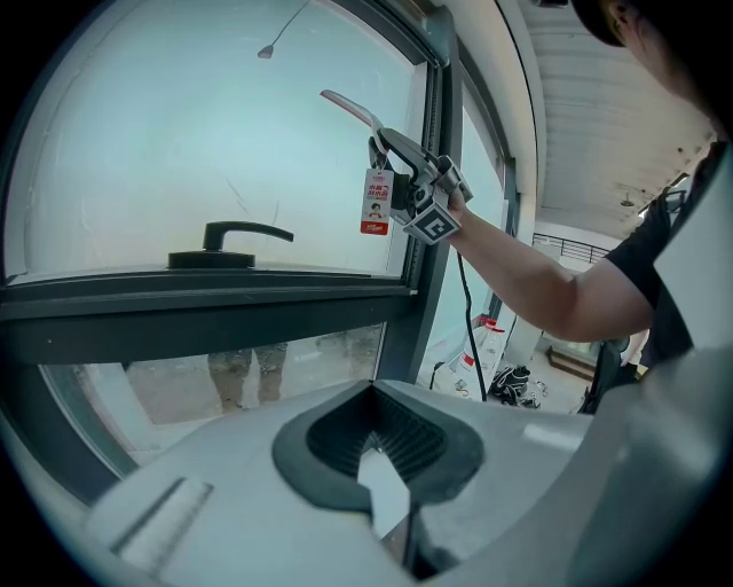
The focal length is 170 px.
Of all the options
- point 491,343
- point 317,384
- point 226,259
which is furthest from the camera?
point 491,343

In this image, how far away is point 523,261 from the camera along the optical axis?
0.222 metres

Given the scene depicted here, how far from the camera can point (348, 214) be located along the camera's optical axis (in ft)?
1.107

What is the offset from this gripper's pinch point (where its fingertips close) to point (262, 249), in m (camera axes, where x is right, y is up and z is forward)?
(-0.175, 0.127, 0.133)

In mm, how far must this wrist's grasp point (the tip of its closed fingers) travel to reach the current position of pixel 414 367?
480

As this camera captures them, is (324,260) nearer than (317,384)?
Yes

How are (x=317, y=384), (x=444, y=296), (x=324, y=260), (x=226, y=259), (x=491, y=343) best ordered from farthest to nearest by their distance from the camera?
(x=491, y=343), (x=444, y=296), (x=317, y=384), (x=324, y=260), (x=226, y=259)

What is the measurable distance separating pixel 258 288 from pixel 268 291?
1.6cm

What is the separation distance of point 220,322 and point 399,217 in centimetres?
29.7

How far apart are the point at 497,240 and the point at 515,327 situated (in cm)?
384.8

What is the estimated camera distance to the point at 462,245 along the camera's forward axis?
0.870 ft

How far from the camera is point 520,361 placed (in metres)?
2.887

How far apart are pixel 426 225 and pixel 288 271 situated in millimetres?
222

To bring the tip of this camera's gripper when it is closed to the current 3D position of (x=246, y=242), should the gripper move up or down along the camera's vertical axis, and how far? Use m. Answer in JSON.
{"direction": "up", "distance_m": 0.134}

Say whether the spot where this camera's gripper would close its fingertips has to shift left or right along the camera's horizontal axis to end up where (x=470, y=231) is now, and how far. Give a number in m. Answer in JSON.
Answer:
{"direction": "right", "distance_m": 0.157}

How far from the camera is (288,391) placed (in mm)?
393

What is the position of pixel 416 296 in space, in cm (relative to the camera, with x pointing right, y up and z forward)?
(12.9, -0.2, 45.8)

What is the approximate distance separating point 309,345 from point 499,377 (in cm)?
255.9

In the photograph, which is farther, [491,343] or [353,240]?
[491,343]

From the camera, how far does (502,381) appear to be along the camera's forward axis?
1.795 meters

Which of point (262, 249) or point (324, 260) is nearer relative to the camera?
point (262, 249)

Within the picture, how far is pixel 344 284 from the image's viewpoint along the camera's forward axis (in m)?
0.308

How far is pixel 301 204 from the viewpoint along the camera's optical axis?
270 mm

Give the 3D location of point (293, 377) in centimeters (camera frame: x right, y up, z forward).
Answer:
(-18.9, -20.7, 39.3)

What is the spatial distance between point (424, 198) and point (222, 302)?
0.297 metres

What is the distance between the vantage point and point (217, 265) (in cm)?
18.4

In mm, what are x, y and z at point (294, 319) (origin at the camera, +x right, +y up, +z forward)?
(-113, -36, 250)
